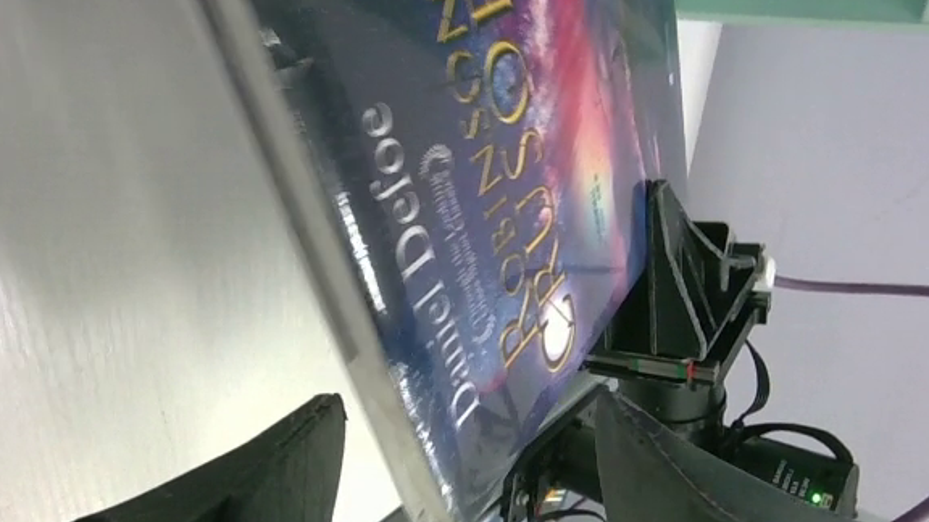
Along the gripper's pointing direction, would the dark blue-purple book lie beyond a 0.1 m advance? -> no
